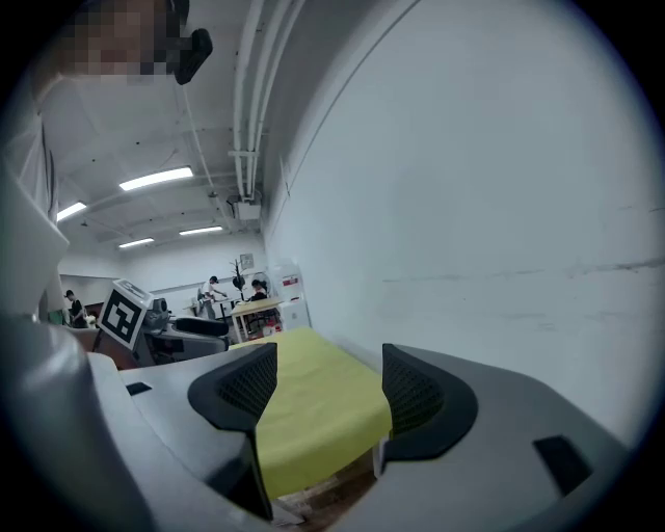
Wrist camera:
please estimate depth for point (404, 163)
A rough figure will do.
46 cm
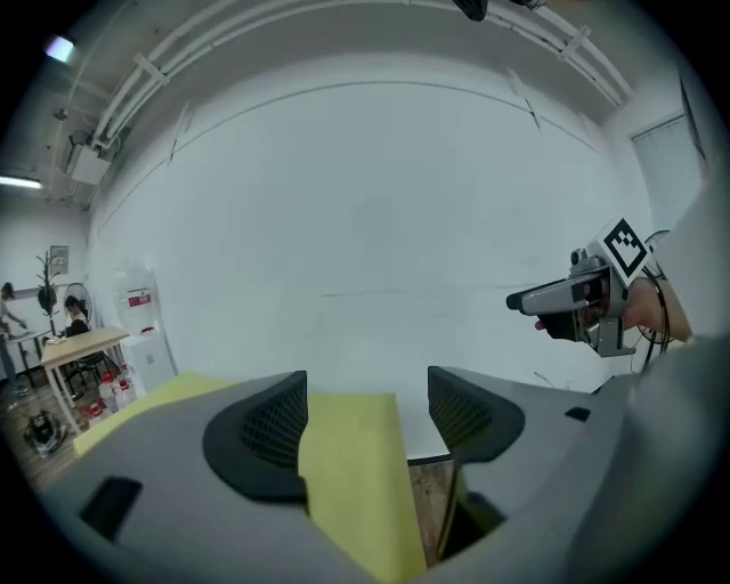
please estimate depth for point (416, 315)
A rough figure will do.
66 cm
